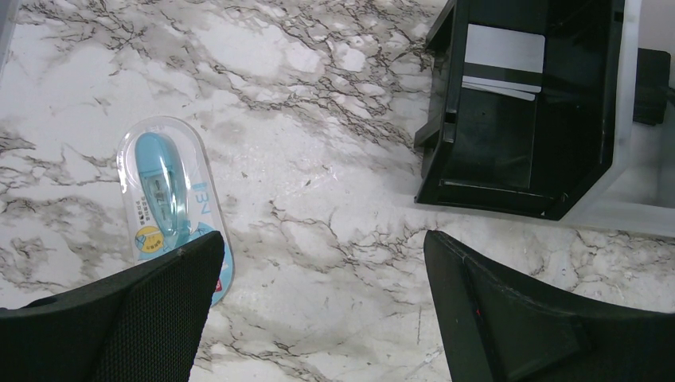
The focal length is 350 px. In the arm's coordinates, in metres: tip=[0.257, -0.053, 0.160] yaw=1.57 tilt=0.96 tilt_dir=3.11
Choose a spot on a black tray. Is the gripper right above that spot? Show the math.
Black tray: at (509, 192)
Going straight down, the gripper lands at: (322, 230)
Gap right in the picture ≈ 0.142 m
Gap up in the picture ≈ 0.030 m
Picture right, in the arm's axes = (cos(yaw), sin(yaw)) = (cos(1.57), sin(1.57)) = (0.001, 1.000)
Picture up, in the arm's axes = (-sin(yaw), cos(yaw)) = (-1.000, 0.001)
Move = gap right × picture right + gap up × picture up = 0.142 × (0.001, 1.000) + 0.030 × (-1.000, 0.001) = (-0.030, 0.142) m
Goal = tip + move = (0.257, -0.053) + (-0.030, 0.142) = (0.227, 0.089) m
Distance to move = √((-0.030)² + 0.142²) = 0.145 m
Lined up (within 0.02 m)? 0.145 ≥ 0.02, so no
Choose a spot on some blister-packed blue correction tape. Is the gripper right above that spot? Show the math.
Blister-packed blue correction tape: at (169, 192)
Going straight down, the gripper lands at: (322, 230)
Gap right in the picture ≈ -0.125 m
Gap up in the picture ≈ 0.031 m
Picture right, in the arm's axes = (cos(yaw), sin(yaw)) = (cos(1.57), sin(1.57)) = (0.001, 1.000)
Picture up, in the arm's axes = (-sin(yaw), cos(yaw)) = (-1.000, 0.001)
Move = gap right × picture right + gap up × picture up = -0.125 × (0.001, 1.000) + 0.031 × (-1.000, 0.001) = (-0.031, -0.125) m
Goal = tip + move = (0.257, -0.053) + (-0.031, -0.125) = (0.226, -0.178) m
Distance to move = √((-0.031)² + (-0.125)²) = 0.129 m
Lined up (within 0.02 m)? 0.129 ≥ 0.02, so no
